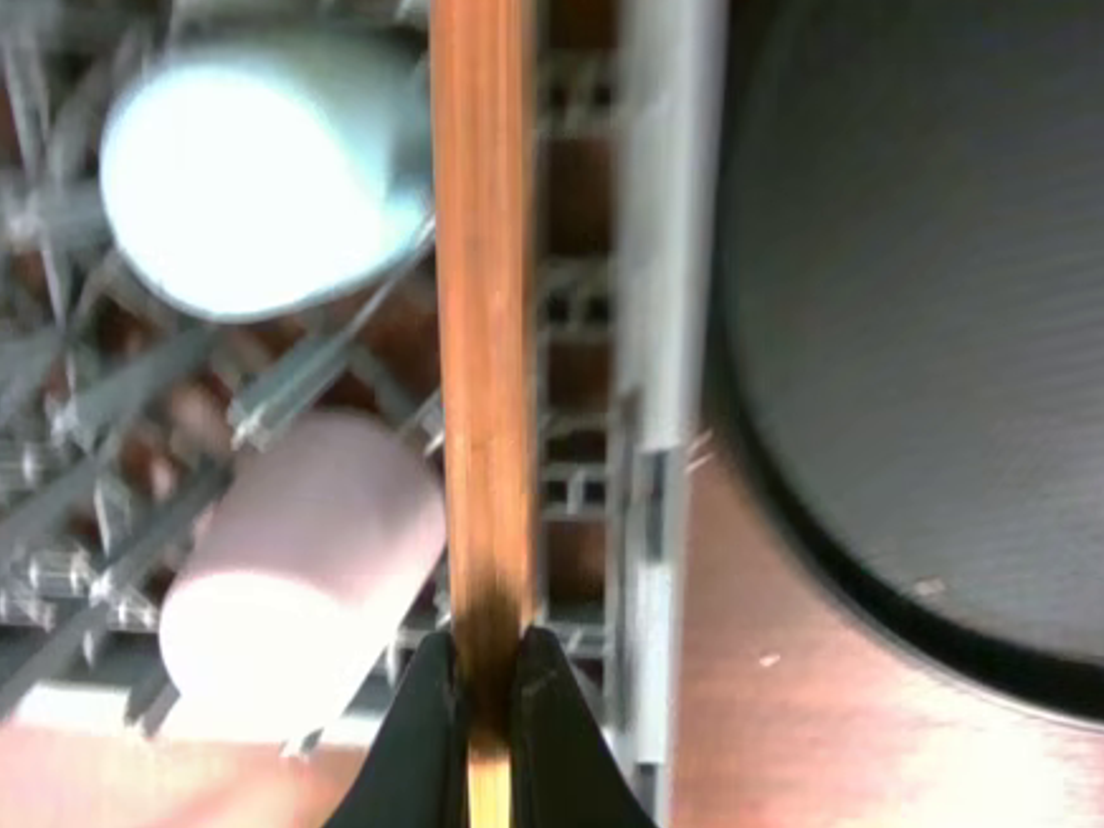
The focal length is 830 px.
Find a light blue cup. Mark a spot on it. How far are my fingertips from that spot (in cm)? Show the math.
Where the fingertips would meet: pixel (490, 676), depth: about 9.5 cm
Light blue cup: pixel (257, 168), depth: about 17.3 cm
Forward = object depth - fingertip depth = 17.3 - 9.5 = 7.8 cm
Right of the fingertips: about -5.0 cm
Down from the fingertips: about -7.9 cm
Straight-line distance = sqrt(forward^2 + right^2 + down^2) = sqrt(7.8^2 + (-5.0)^2 + (-7.9)^2) = 12.2 cm
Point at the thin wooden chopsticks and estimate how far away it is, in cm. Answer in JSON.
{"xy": [477, 310], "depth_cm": 8.4}
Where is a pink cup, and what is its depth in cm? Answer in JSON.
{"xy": [307, 573], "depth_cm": 21.6}
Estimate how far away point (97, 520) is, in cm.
33.5
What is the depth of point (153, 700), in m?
0.268
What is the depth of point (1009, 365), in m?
0.272
